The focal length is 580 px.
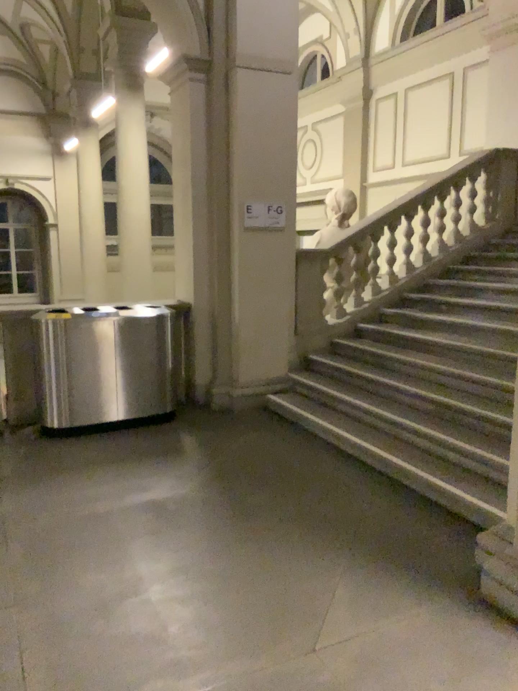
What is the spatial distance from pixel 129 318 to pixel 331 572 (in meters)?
2.82

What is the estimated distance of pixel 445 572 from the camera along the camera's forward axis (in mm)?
2754

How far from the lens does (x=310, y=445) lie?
4.52m

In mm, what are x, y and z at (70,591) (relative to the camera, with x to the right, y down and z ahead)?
(-847, 1142, 2602)

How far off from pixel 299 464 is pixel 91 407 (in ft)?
6.06

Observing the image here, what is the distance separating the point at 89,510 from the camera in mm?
3395

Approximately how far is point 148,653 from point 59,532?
115cm

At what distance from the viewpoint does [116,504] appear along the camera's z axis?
347 cm

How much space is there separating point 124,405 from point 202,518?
1.89m

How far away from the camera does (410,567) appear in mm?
2803

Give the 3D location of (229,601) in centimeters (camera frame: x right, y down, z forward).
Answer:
(-12, 115, 252)

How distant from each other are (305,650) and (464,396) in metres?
2.61

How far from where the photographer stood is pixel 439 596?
257 cm

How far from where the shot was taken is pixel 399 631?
233 centimetres

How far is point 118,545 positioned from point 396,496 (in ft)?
5.56

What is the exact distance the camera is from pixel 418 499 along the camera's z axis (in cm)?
356

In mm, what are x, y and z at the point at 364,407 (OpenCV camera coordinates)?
(873, 572, 4738)

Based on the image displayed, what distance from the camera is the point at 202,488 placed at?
3.71 meters
